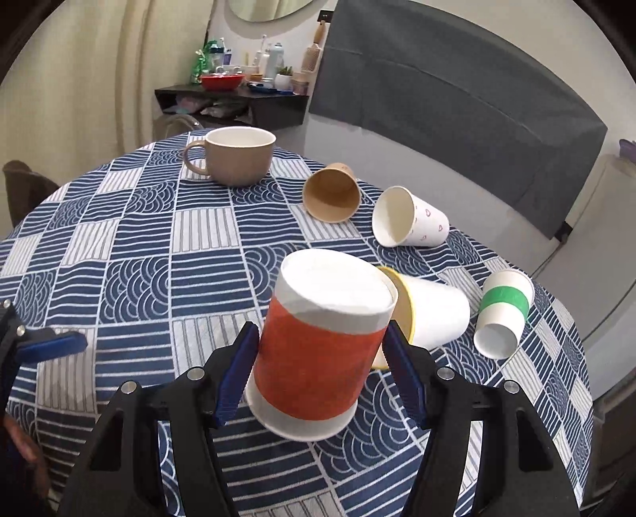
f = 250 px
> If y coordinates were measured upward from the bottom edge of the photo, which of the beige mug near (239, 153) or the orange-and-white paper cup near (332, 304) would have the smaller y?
the orange-and-white paper cup
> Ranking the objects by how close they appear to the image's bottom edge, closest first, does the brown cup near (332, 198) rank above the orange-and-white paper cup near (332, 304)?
no
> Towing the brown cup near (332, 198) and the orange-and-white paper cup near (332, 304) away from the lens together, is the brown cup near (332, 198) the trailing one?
no
